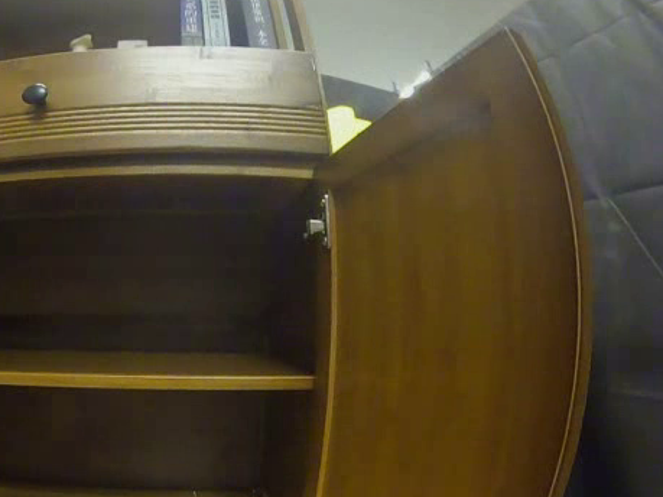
Report the depth value at the spot at pixel column 88, row 275. Measure in inches. A rough figure will do. Leave out the unit.
Answer: 25
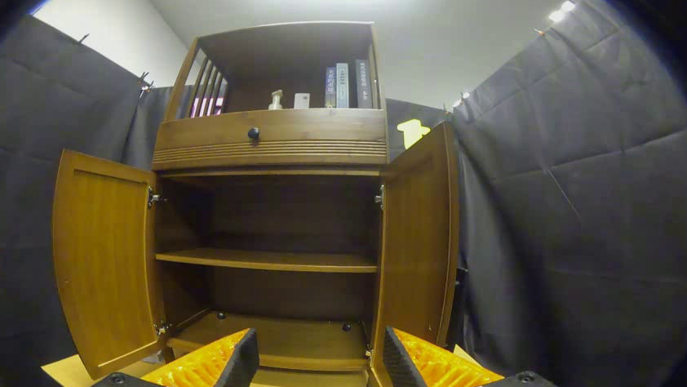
Report the depth value at the small bottle at column 277, row 100. Measure in inches. A rough figure will do. Leave out the unit.
Answer: 30
